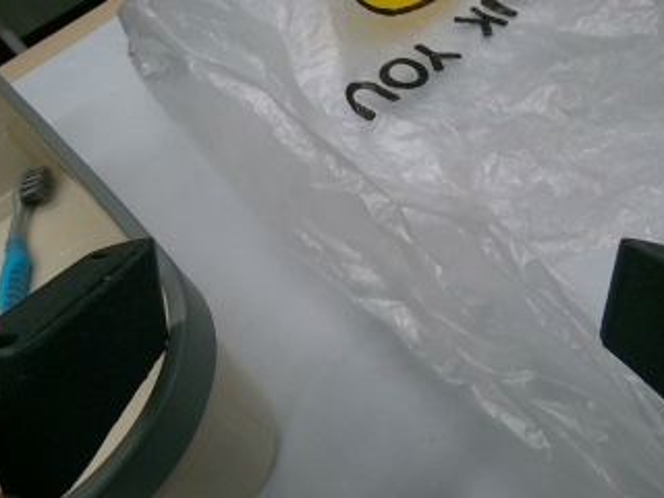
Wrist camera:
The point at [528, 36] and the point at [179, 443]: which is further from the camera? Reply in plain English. Between the point at [179, 443] and the point at [528, 36], the one that lies farther from the camera is the point at [528, 36].
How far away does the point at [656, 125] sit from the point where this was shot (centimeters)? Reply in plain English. The point at [656, 125] appears at a camera distance of 20.3 cm.
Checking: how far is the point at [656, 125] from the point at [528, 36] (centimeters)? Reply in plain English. In the real scene, the point at [656, 125] and the point at [528, 36] are separated by 9.2 cm, point to point.
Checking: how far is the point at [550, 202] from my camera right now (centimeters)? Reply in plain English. The point at [550, 202] sits 19.5 cm from the camera.
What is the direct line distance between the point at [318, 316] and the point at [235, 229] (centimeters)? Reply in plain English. The point at [318, 316] and the point at [235, 229] are 7.1 cm apart.
